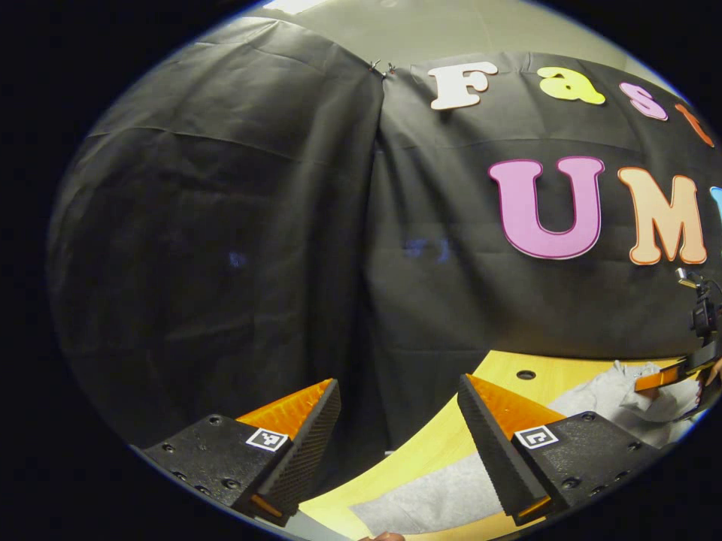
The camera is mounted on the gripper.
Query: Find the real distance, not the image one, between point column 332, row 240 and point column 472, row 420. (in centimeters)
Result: They're about 54.8 centimeters apart.
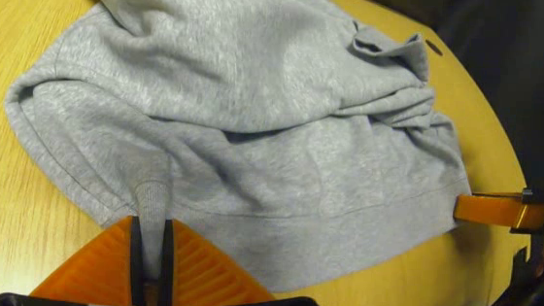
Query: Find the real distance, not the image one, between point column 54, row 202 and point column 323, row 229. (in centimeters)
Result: They're about 16.6 centimeters apart.
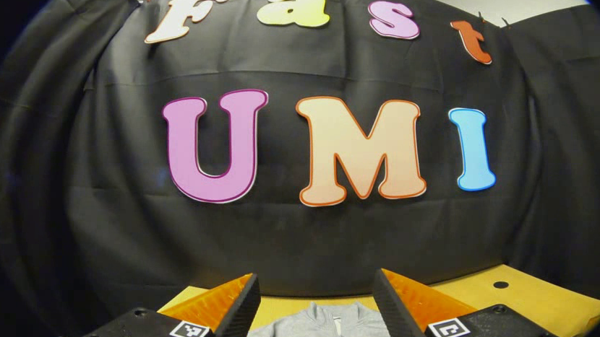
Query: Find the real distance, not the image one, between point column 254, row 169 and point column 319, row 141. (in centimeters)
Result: They're about 17.9 centimeters apart.
